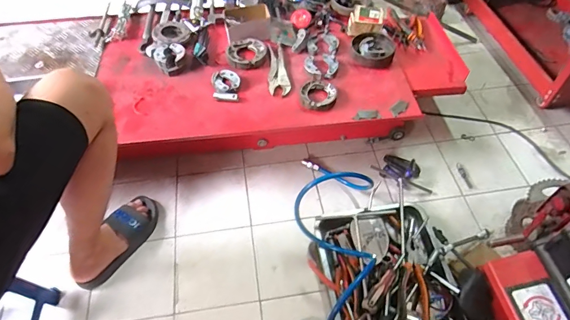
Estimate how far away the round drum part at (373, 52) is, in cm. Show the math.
Edges: (350, 50), (395, 50)
Real size ≈ 13.5 cm
Apparent size = 395 - 350 = 45 px
Focal length ≈ 380 px
Distance = focal length · real size / apparent size = 380 · 13.5 / 45 = 114.0 cm
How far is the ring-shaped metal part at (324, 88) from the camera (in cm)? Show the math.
Edges: (299, 95), (337, 95)
Real size ≈ 10.5 cm
Apparent size = 337 - 299 = 38 px
Distance = focal length · real size / apparent size = 380 · 10.5 / 38 = 105.0 cm
